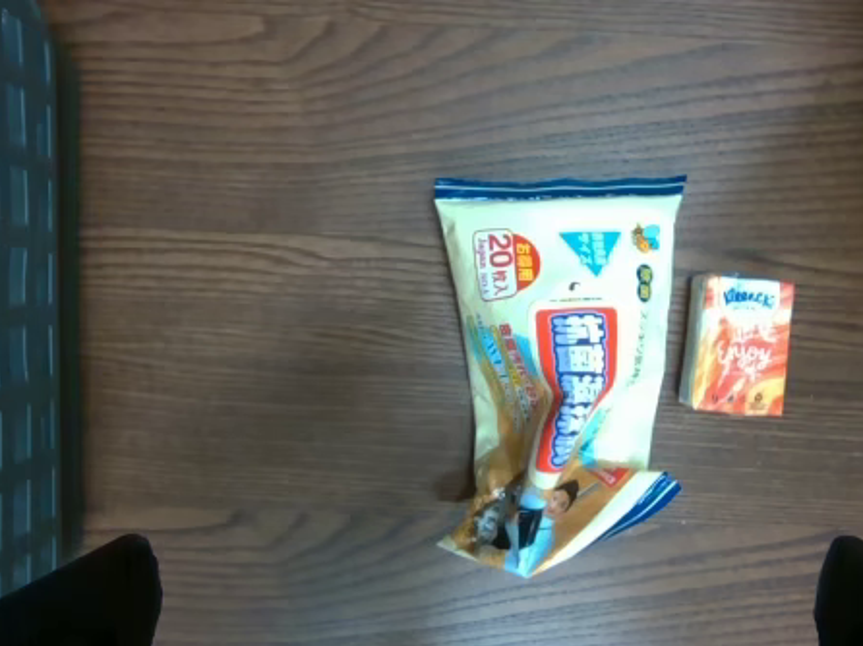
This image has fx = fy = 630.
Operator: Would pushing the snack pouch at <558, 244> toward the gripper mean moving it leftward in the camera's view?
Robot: Yes
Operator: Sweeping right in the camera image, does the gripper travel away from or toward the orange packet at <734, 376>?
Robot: Toward
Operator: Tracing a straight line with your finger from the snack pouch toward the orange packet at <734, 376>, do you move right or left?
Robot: Right
